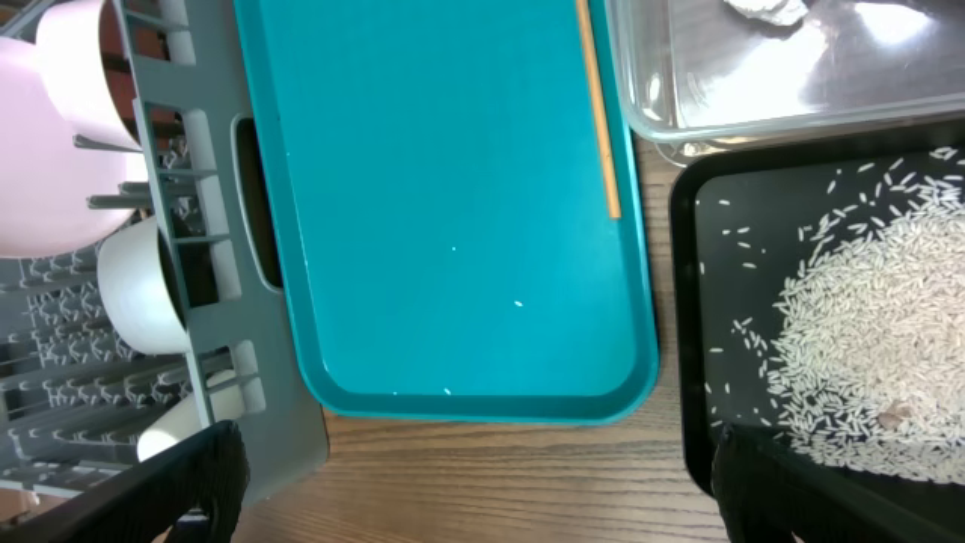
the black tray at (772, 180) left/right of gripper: right
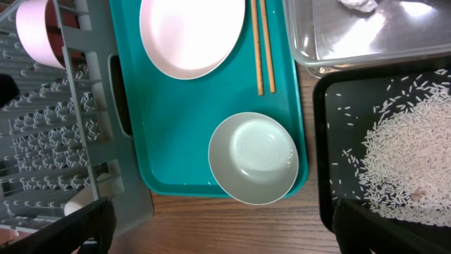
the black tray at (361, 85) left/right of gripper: right
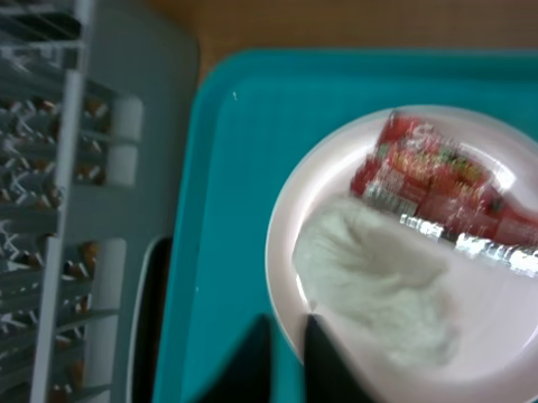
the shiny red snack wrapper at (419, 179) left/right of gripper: right
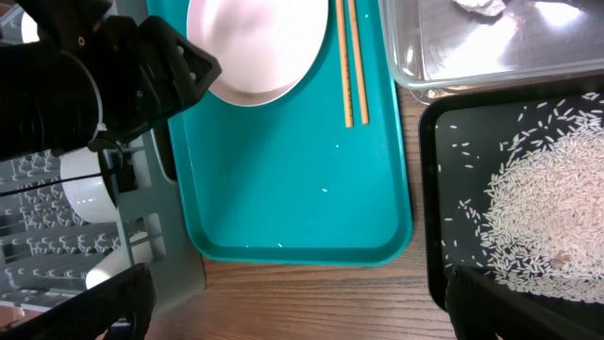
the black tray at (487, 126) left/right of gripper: right
